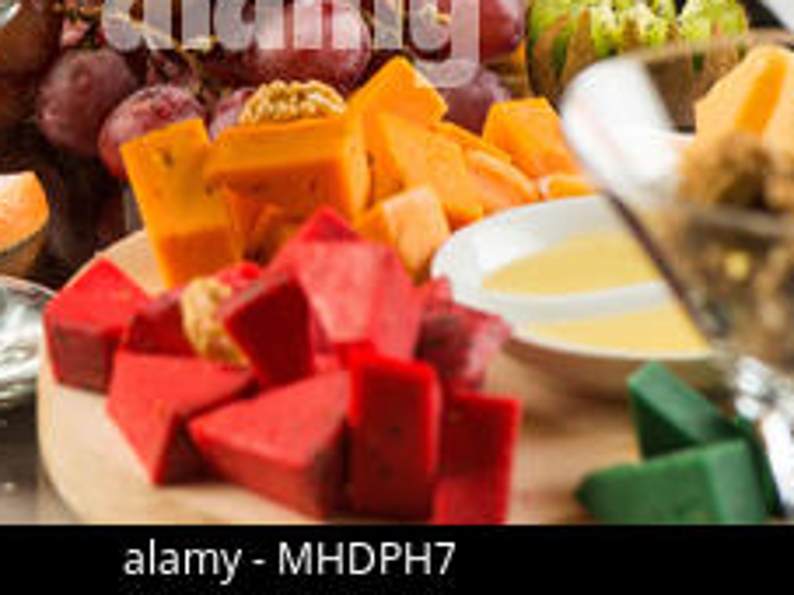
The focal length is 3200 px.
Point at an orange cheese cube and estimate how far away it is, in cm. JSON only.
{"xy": [180, 204], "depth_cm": 77.5}
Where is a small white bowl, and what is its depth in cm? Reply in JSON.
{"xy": [529, 313], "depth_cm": 74.6}
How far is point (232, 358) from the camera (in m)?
0.722
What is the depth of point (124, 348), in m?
0.735
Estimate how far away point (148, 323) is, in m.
0.731
